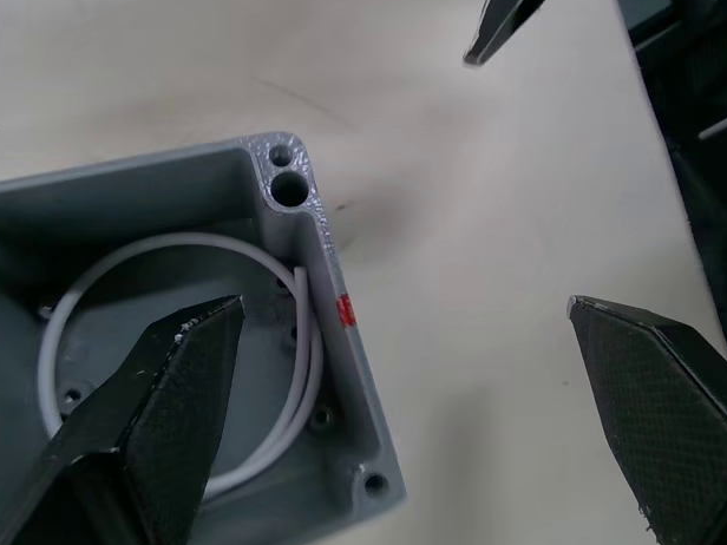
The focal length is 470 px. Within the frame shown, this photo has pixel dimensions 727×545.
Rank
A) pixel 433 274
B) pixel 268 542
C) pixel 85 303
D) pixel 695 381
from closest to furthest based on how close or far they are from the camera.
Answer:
pixel 695 381
pixel 268 542
pixel 85 303
pixel 433 274

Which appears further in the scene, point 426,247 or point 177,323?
point 426,247

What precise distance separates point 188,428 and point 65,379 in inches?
2.46

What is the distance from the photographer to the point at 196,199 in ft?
0.356

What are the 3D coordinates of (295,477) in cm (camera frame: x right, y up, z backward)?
(-1.7, -5.1, -11.6)

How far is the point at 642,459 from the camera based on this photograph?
0.074 metres

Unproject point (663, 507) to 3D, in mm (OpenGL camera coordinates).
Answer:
(45, -35, -68)

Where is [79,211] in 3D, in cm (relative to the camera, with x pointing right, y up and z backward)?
(-5.9, 1.3, -9.7)

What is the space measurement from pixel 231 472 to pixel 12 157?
10.1cm

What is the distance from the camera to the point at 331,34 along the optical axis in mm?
154

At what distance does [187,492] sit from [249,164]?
0.061 metres

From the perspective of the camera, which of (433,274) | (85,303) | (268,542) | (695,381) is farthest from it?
(433,274)

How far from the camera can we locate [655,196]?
16.8cm

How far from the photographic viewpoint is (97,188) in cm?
9.0

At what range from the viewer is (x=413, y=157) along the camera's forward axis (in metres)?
0.150

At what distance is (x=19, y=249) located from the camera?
104mm

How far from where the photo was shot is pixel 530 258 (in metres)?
0.150

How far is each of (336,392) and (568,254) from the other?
0.295 ft

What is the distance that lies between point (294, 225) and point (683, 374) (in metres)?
0.075

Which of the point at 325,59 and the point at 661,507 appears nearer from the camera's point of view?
the point at 661,507

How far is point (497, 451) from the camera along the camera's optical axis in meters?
0.131

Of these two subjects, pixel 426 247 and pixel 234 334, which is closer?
pixel 234 334

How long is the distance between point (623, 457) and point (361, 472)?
0.046m
